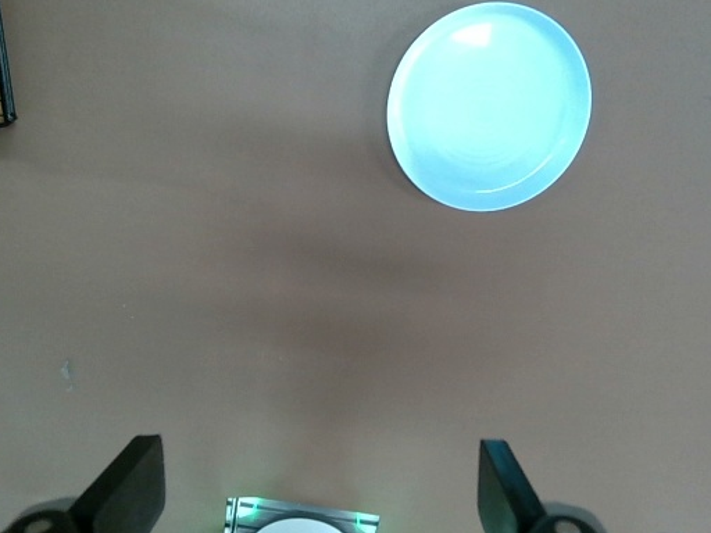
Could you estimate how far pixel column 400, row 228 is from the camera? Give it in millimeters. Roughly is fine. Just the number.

547

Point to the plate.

column 490, row 107

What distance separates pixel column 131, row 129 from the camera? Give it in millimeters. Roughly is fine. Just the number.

511

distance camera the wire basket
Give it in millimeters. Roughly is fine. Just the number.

Wire basket not found.

